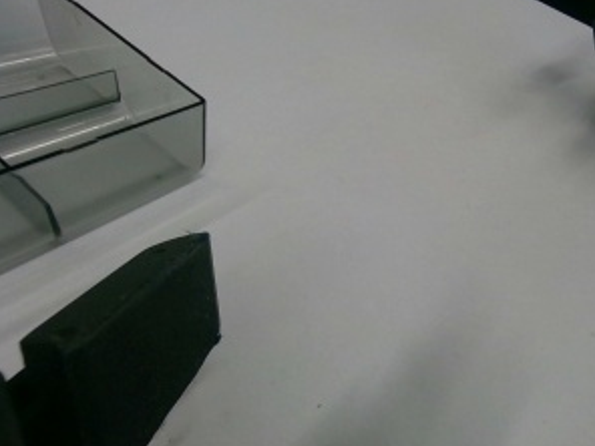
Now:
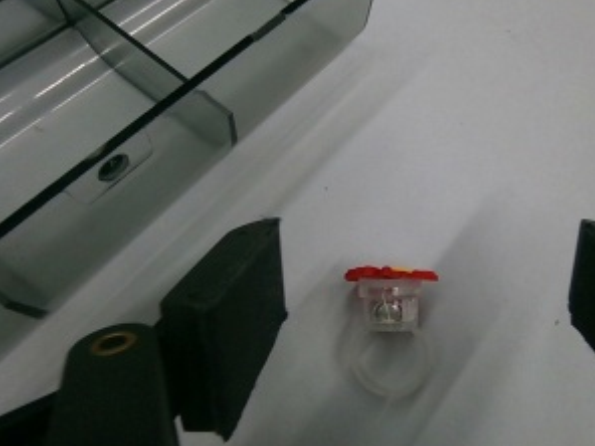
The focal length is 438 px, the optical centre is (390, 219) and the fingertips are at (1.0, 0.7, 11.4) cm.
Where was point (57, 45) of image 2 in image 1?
out of view
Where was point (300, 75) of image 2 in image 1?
[141, 191]
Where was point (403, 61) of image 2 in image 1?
[244, 191]
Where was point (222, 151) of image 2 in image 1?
[47, 238]
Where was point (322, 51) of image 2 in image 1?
[169, 176]
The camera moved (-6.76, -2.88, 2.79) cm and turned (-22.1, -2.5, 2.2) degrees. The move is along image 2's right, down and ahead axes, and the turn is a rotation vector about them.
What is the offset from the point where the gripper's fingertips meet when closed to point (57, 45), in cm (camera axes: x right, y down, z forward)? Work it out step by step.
Same point in image 1: out of view, so can't triangulate
Estimated depth ≈ 12.5 cm
Right of the camera = (x − centre x) × depth ÷ focal length = (57 − 390) × 12.5 ÷ 438 = -9.5 cm
Down from the camera = (y − centre y) × depth ÷ focal length = (45 − 219) × 12.5 ÷ 438 = -5.0 cm
Offset = (right, down, depth) − fingertips = (-9.5, -5.0, 12.5) − (1.0, 0.7, 11.4) = (-10.5, -5.7, 1.1) cm
Would the fingertips close on that exact spot? no
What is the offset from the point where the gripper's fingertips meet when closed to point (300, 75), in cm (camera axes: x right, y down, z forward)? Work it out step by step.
Same point in image 1: (141, 191)
Lens distortion: small
Without the rotation = (141, 191) rotated by (22.1, 2.5, -2.2) degrees = (138, 21)
Parallax in x = 138 − 300 = -162 px
Pixels from centre = 138 − 390 = -252 px
Depth = (focal length × move right − pixels from centre × move ahead) ÷ parallax = (438 × (-6.76) − (-252) × 2.79) ÷ (-162) = (-2960.88 − (-703.08)) ÷ (-162) = -2257.8 ÷ (-162) = 13.9 cm
Right of the camera = (x − centre x) × depth ÷ focal length = (300 − 390) × 13.9 ÷ 438 = -2.9 cm
Down from the camera = (y − centre y) × depth ÷ focal length = (75 − 219) × 13.9 ÷ 438 = -4.6 cm
Offset = (right, down, depth) − fingertips = (-2.9, -4.6, 13.9) − (1.0, 0.7, 11.4) = (-3.9, -5.3, 2.5) cm
Would the fingertips close on that exact spot? no
